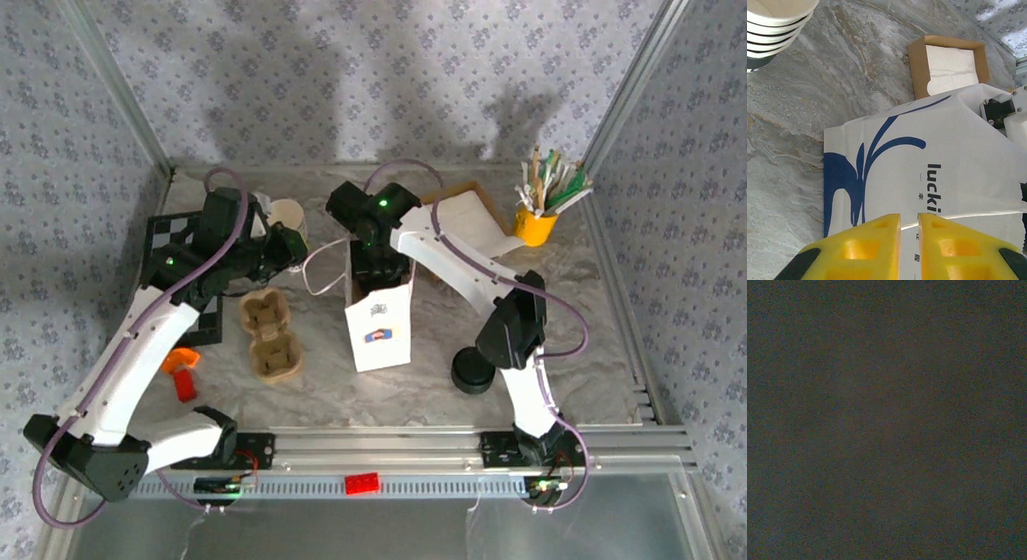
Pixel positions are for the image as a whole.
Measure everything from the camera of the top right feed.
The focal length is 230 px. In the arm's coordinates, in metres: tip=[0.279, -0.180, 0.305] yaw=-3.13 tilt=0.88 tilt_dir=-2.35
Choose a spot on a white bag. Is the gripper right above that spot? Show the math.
White bag: at (962, 175)
Going straight down, the gripper lands at: (772, 186)
Error right in the picture ≈ 0.080 m
Error up in the picture ≈ 0.018 m
Picture right, in the arm's axes = (cos(yaw), sin(yaw)) = (cos(-3.13), sin(-3.13)) = (-1.000, -0.012)
Picture up, in the arm's axes = (-sin(yaw), cos(yaw)) = (0.012, -1.000)
Move = error right · picture right + error up · picture up = 0.080 · (-1.000, -0.012) + 0.018 · (0.012, -1.000) = (-0.080, -0.019) m
New position = tip + move = (0.279, -0.180) + (-0.080, -0.019) = (0.199, -0.199) m
Length of the move = √((-0.080)² + (-0.019)²) = 0.082 m
Lined up (within 0.02 m)? 0.082 ≥ 0.02, so no
